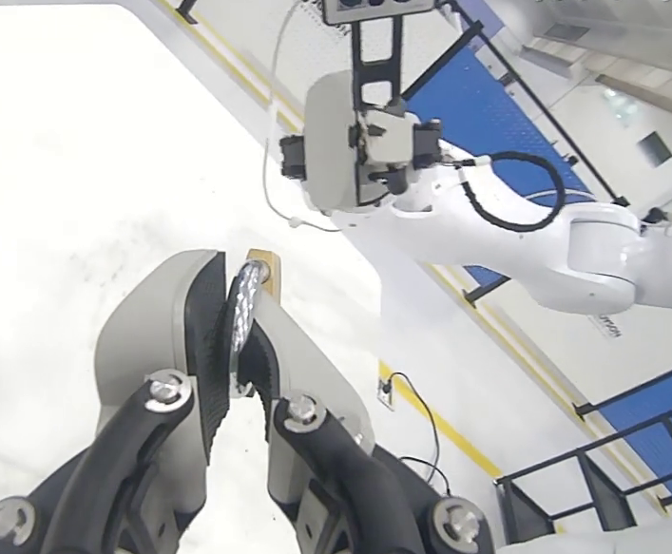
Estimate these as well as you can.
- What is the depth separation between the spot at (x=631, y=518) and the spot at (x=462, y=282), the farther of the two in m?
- 1.95 metres
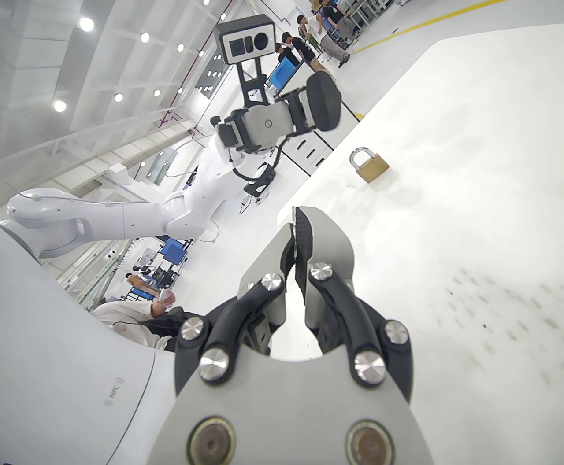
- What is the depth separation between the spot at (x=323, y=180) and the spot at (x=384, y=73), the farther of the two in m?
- 1.97 metres
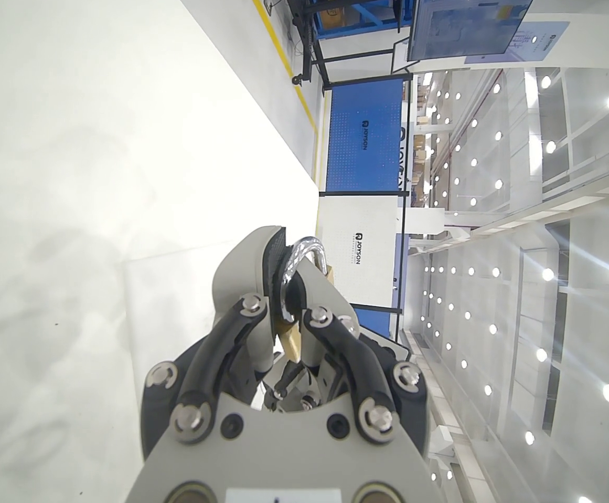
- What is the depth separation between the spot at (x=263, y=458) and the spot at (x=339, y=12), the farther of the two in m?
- 2.24 metres
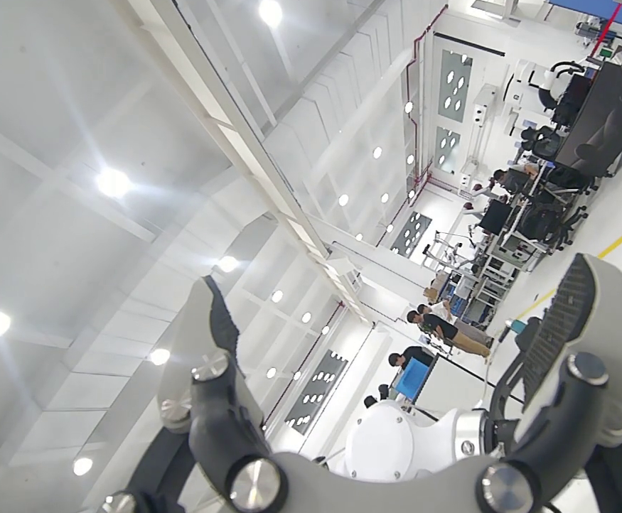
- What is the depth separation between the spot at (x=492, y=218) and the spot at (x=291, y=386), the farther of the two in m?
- 2.29 metres
